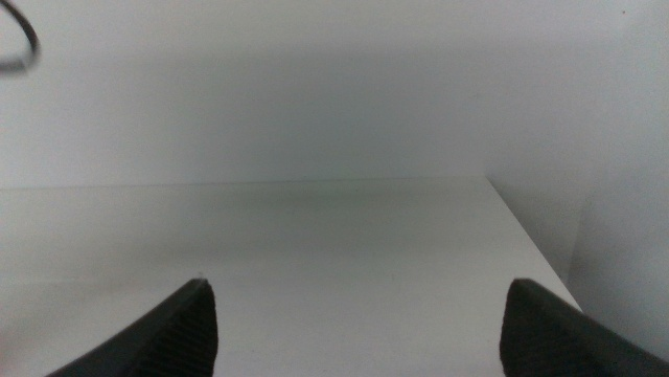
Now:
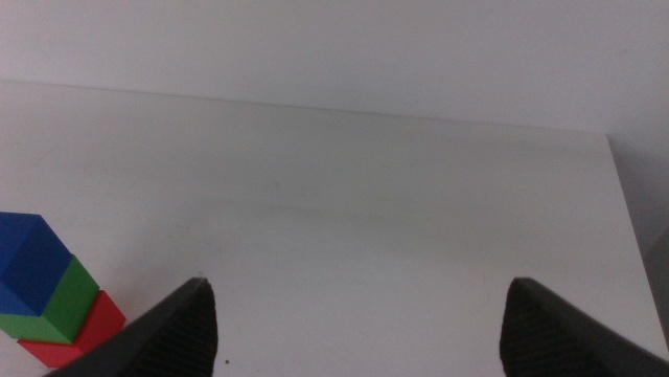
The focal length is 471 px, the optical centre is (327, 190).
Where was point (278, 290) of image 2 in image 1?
hidden
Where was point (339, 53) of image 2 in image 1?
[233, 124]
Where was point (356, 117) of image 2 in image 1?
[257, 186]
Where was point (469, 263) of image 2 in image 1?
[371, 268]
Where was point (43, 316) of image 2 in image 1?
out of view
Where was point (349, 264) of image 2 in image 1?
[249, 284]
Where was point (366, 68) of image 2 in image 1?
[260, 136]
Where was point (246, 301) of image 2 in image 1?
hidden
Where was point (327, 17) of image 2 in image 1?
[219, 89]
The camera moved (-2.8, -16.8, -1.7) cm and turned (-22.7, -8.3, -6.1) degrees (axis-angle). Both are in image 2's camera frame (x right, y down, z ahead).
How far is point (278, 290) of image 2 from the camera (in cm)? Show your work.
In image 1: hidden, so can't triangulate
Estimated depth ≈ 44.6 cm
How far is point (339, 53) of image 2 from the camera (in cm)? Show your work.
In image 1: (233, 124)
Lens distortion: small
With the camera's turn undone = (233, 124) rotated by (22.7, 8.3, 6.1) degrees = (314, -94)
Shift in y = -94 - 53 = -147 px
Pixels from centre = -94 - 190 = -284 px
Depth = (focal length × move down - pixels from centre × move ahead) / shift = (471 × (-16.8) - (-284) × (-1.7)) / (-147) = (-7912.8 - 482.8) / (-147) = -8395.6 / (-147) = 57.1 cm
